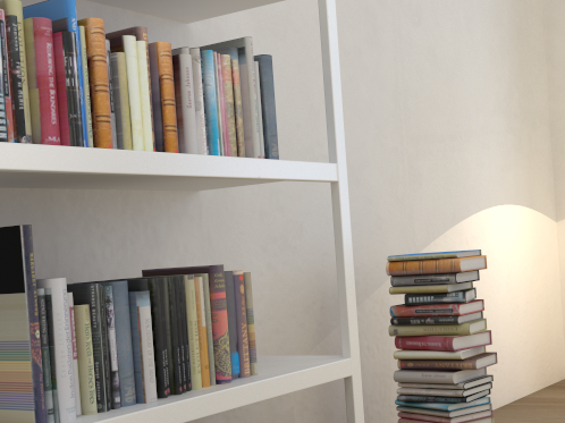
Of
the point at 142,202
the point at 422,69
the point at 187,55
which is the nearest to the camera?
the point at 187,55

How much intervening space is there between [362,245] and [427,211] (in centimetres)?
52

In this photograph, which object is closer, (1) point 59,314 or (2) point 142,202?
(1) point 59,314

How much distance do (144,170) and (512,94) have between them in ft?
10.2

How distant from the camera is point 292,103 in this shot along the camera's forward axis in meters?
3.10

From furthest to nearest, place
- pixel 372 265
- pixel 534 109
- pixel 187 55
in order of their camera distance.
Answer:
pixel 534 109 > pixel 372 265 > pixel 187 55

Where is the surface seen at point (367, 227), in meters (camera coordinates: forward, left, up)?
(3.43, -0.29, -0.05)

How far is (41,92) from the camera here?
174 cm

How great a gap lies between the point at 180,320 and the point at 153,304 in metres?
0.08

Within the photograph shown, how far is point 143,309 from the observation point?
1864mm

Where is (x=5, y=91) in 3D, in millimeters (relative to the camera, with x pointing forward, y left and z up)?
(1661, 453, 196)

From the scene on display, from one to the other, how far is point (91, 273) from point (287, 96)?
1.01 m

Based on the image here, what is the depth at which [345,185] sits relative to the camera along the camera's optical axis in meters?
2.42

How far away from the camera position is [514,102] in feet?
15.2

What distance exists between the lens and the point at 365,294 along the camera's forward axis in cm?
338

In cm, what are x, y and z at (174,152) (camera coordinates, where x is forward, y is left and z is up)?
(200, 21, 12)

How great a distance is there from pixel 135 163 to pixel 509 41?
3.20 m

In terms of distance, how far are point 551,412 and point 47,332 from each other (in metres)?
2.86

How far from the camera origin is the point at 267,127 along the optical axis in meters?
2.27

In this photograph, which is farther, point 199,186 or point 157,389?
point 199,186

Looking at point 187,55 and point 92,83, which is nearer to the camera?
point 92,83

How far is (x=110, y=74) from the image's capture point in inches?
74.5

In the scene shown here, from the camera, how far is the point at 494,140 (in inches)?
174
